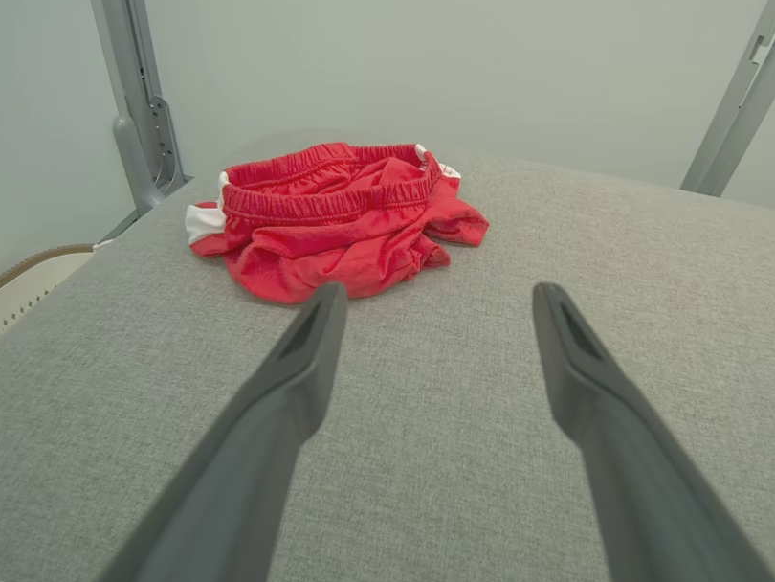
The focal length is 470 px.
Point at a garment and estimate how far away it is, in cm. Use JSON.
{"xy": [329, 213], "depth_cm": 29.9}
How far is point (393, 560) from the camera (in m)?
0.201
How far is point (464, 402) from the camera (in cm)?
25.4
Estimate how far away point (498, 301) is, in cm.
31.3
